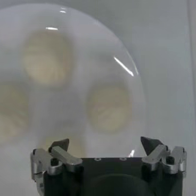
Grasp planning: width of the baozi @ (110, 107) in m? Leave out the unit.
0.08
